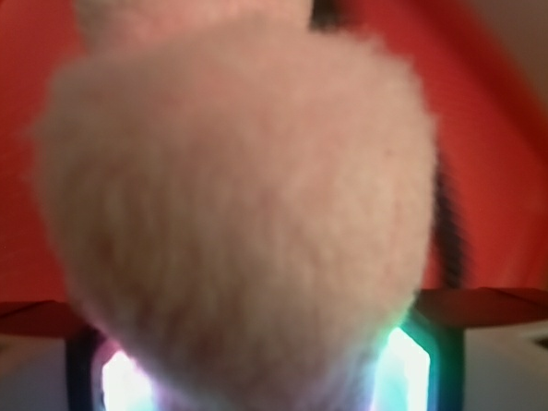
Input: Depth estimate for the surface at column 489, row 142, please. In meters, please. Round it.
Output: 0.21 m
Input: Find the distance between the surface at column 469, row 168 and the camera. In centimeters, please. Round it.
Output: 21 cm
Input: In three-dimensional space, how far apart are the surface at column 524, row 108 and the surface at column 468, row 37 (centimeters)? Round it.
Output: 7 cm
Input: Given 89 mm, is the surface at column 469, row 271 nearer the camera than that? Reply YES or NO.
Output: NO
